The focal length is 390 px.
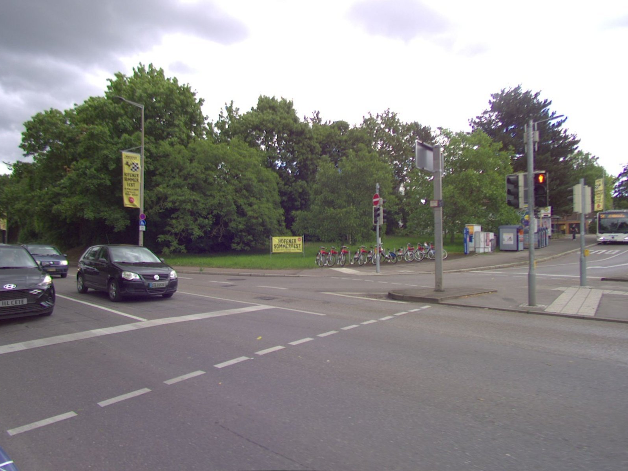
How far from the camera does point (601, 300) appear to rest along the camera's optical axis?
1007cm

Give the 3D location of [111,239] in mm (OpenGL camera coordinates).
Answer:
(-19595, -354, -36536)

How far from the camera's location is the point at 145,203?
2877cm

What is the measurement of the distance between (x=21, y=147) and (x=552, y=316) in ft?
140

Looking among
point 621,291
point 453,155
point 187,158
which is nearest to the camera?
point 621,291

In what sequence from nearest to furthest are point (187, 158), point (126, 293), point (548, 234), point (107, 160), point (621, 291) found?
point (126, 293) < point (621, 291) < point (107, 160) < point (187, 158) < point (548, 234)

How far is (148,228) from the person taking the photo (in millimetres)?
29555

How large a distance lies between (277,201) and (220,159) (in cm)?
724

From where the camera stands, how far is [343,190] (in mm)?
30113

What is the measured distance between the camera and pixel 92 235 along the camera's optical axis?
37.7m

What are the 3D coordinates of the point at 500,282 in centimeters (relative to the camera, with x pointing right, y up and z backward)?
(666, -164, -1464)

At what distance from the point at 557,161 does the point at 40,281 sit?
52.5 m

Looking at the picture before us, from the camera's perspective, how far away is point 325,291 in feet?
40.7

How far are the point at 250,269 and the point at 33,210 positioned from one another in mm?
23382

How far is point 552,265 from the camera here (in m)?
20.7

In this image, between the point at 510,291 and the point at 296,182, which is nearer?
the point at 510,291

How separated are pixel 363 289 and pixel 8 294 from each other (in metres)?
9.63

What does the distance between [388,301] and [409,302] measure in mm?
518

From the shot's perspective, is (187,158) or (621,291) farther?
(187,158)

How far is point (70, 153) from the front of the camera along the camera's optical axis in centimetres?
3207

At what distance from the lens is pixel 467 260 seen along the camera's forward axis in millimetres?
23707

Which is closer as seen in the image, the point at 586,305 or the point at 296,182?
the point at 586,305

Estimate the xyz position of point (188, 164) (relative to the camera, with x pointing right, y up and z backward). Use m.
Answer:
(-9.12, 5.02, -27.83)
